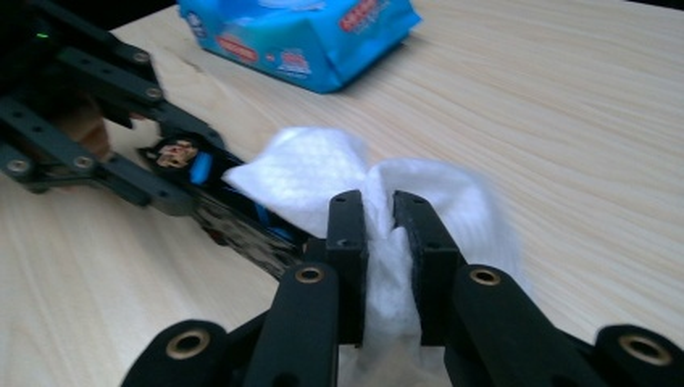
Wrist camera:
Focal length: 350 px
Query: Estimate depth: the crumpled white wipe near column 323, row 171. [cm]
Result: 10.2 centimetres
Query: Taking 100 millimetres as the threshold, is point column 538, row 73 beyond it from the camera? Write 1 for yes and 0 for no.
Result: 1
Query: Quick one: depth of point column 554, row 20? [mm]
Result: 328 millimetres
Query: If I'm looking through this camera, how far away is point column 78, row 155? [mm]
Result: 151 millimetres
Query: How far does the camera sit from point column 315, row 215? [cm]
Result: 9.7 centimetres
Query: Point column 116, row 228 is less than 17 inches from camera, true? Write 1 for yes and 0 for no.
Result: 1
